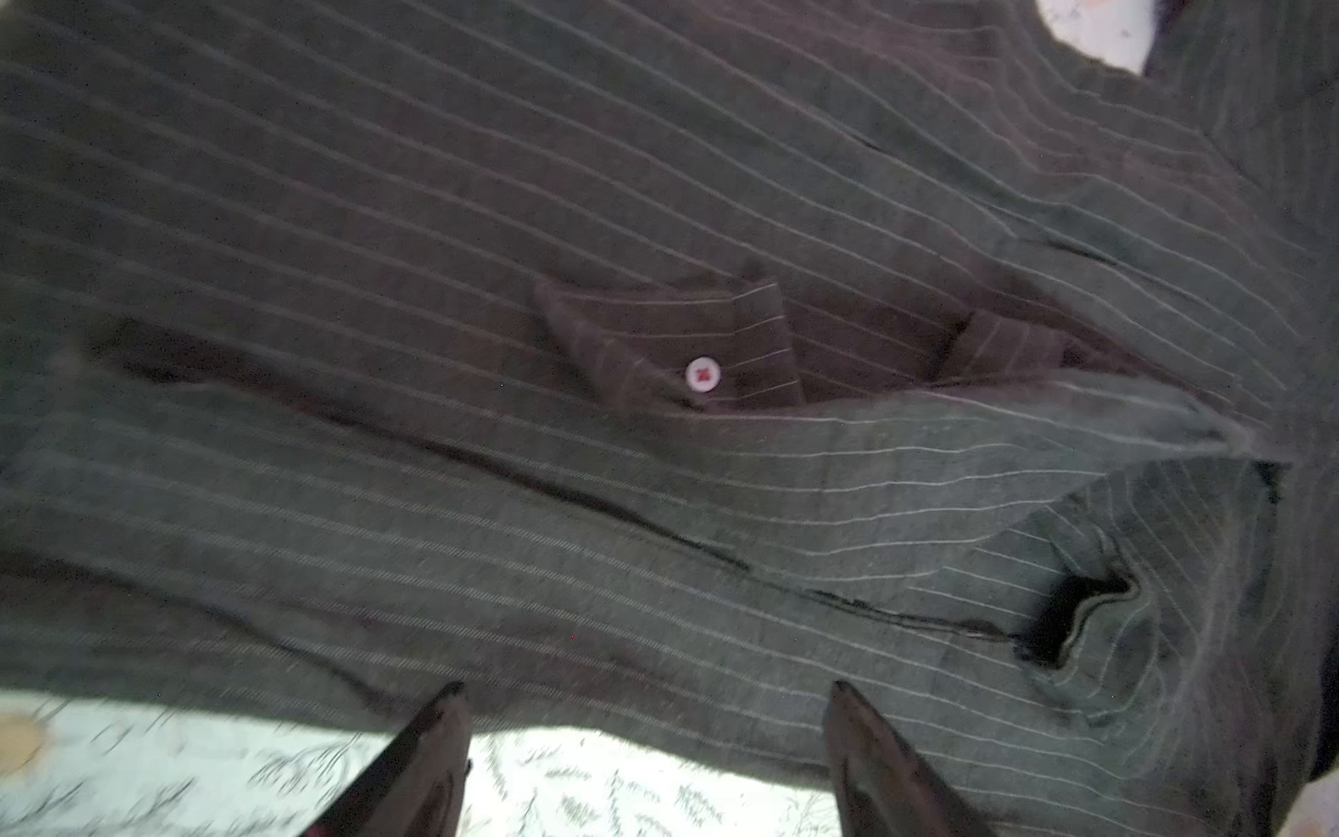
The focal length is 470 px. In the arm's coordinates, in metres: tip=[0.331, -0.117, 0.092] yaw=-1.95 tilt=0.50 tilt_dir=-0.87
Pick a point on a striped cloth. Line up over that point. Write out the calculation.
Striped cloth: at (388, 239)
Where the gripper would land: (590, 581)
Offset right in the picture ~ -0.065 m
Offset up in the picture ~ 0.110 m
Picture right, in the arm's axes = (cos(yaw), sin(yaw)) = (cos(-1.95), sin(-1.95)) = (-0.370, -0.929)
Picture up, in the arm's axes = (-sin(yaw), cos(yaw)) = (0.929, -0.370)
Move = offset right * picture right + offset up * picture up = -0.065 * (-0.370, -0.929) + 0.110 * (0.929, -0.370) = (0.126, 0.020) m
Goal = tip + move = (0.331, -0.117) + (0.126, 0.020) = (0.457, -0.097) m
Distance to move = sqrt(0.126**2 + 0.020**2) = 0.128 m
Already lined up (within 0.02 m)? 0.128 >= 0.02, so no
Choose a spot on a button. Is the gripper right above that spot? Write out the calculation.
Button: at (704, 370)
Where the gripper would land: (590, 581)
Offset right in the picture ~ 0.039 m
Offset up in the picture ~ 0.072 m
Picture right, in the arm's axes = (cos(yaw), sin(yaw)) = (cos(-1.95), sin(-1.95)) = (-0.370, -0.929)
Picture up, in the arm's axes = (-sin(yaw), cos(yaw)) = (0.929, -0.370)
Move = offset right * picture right + offset up * picture up = 0.039 * (-0.370, -0.929) + 0.072 * (0.929, -0.370) = (0.052, -0.063) m
Goal = tip + move = (0.331, -0.117) + (0.052, -0.063) = (0.383, -0.180) m
Distance to move = sqrt(0.052**2 + (-0.063)**2) = 0.082 m
Lined up (within 0.02 m)? 0.082 >= 0.02, so no
